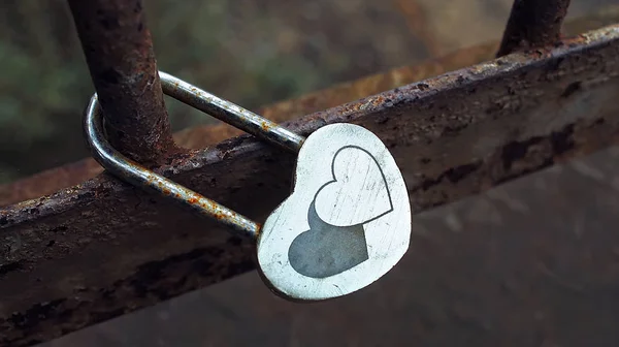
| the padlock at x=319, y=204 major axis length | 9.0 centimetres |
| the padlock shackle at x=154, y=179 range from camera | 26.1 centimetres |
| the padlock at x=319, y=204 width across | 4.5 centimetres |
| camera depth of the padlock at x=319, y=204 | 26.4 centimetres |
